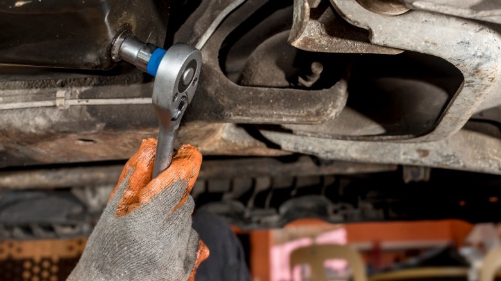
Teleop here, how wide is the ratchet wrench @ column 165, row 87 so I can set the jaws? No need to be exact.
45 mm.
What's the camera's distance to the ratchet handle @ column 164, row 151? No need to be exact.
806 mm.
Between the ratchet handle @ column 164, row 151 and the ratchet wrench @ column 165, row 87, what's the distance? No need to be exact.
100 mm.
